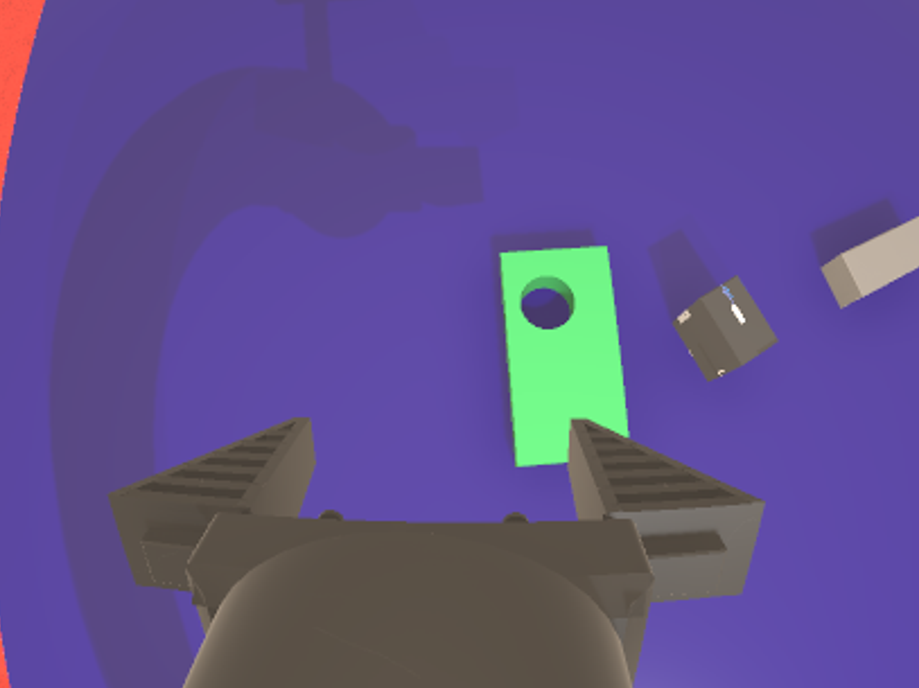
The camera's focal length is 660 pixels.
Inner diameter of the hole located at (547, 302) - 1.2 in
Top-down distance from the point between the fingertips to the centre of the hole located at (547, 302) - 3.8 in
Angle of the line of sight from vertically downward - 12°
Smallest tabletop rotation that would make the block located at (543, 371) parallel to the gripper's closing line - 86°
